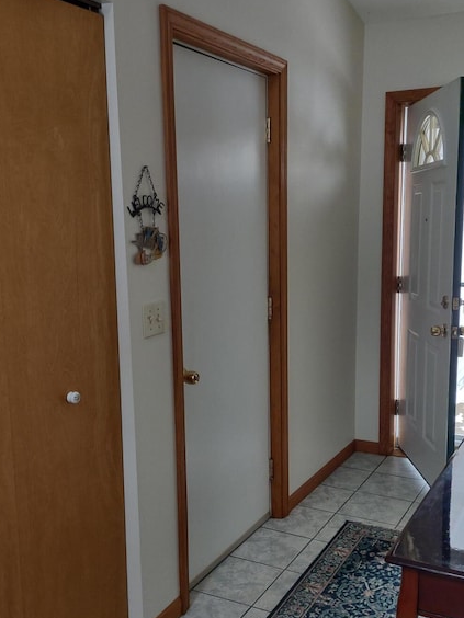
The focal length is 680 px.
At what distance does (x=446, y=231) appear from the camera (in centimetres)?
328

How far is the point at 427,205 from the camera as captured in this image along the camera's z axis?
3578 mm

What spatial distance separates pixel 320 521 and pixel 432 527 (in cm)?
159

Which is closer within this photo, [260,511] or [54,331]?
[54,331]

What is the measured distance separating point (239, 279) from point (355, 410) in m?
1.70

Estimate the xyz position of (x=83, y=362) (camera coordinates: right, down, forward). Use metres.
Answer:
(-0.44, 0.16, 2.01)

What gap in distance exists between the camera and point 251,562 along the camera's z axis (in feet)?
9.20

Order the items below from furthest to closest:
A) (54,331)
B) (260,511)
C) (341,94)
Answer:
(341,94) > (260,511) > (54,331)

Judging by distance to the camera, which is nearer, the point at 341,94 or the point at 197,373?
the point at 197,373

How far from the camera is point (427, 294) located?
3.60 m

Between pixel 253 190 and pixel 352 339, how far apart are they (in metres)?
1.48

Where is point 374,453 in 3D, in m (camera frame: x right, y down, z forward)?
(0.88, 0.89, 4.15)

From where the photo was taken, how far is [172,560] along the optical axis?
2.39 meters

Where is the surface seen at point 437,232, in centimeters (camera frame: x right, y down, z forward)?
(103, -38, 342)

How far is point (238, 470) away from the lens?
2.92 metres

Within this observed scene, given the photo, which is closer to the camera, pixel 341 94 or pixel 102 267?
pixel 102 267

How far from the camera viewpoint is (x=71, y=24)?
1.90 meters

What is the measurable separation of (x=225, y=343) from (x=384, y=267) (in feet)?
5.28

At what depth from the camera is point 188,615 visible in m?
2.44

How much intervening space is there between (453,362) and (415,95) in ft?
5.20

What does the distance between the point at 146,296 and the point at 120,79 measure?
0.66 metres

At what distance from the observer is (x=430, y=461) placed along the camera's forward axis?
350cm

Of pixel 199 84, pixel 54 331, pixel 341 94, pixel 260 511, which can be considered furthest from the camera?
pixel 341 94
